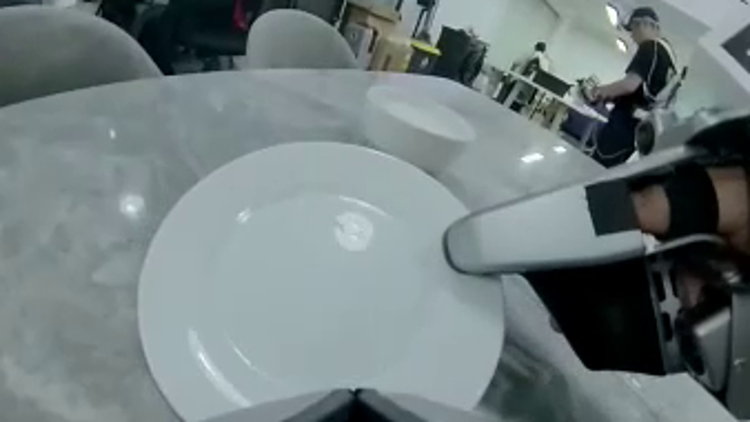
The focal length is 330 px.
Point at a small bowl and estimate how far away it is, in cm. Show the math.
Location: (411, 127)
Edges: (366, 106), (463, 150)
Size in pixels = √((463 - 366)² + (150 - 106)²) = 107 px
Actual size ≈ 8.5 cm
Depth = focal length · actual size / size in pixels = 330 · 8.5 / 107 = 26.2 cm
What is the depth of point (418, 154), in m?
0.255
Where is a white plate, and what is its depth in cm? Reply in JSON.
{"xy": [298, 269], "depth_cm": 14.6}
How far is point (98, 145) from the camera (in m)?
0.192
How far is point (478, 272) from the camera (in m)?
0.138
